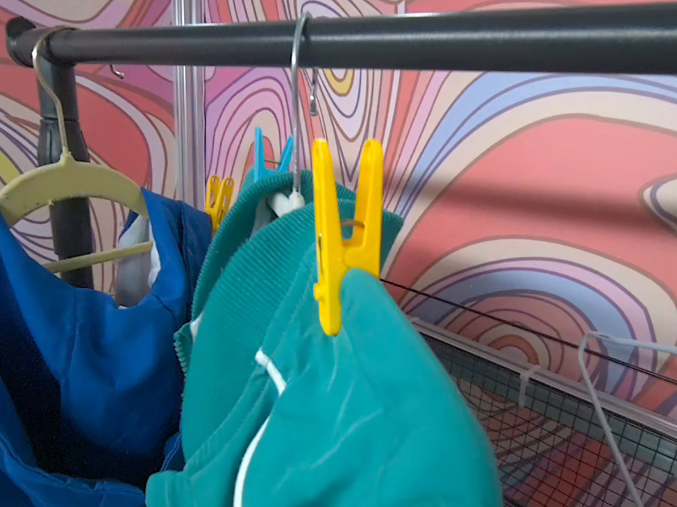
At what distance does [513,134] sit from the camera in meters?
0.463

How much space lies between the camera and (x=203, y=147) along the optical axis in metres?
0.812

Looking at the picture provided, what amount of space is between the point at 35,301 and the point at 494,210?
0.401 meters

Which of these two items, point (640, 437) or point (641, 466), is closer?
point (640, 437)

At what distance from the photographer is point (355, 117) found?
601mm

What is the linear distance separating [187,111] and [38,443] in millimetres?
580

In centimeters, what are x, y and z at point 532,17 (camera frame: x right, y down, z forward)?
(6.6, -7.4, 15.7)

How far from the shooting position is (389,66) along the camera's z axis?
0.195m

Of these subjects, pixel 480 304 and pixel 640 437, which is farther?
pixel 480 304

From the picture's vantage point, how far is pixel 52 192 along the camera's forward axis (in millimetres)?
339

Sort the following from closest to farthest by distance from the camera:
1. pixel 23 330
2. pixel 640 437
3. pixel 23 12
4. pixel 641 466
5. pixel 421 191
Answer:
pixel 23 330 < pixel 640 437 < pixel 641 466 < pixel 421 191 < pixel 23 12

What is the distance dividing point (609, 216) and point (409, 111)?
24.8cm

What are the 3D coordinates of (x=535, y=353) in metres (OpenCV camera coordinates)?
(0.205, 0.097, 0.462)

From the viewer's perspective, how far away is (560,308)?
0.441 meters

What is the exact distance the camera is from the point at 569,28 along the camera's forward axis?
0.489 ft

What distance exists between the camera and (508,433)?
491 mm

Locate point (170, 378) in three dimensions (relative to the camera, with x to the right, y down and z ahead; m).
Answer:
(-0.112, 0.080, 0.321)

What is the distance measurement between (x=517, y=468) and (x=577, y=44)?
46.0cm

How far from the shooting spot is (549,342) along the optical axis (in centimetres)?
45.1

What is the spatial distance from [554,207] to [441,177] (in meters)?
0.131

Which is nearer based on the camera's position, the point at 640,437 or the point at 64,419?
the point at 64,419

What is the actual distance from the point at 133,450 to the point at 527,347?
367mm

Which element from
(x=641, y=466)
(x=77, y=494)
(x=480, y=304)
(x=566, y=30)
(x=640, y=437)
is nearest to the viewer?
(x=566, y=30)
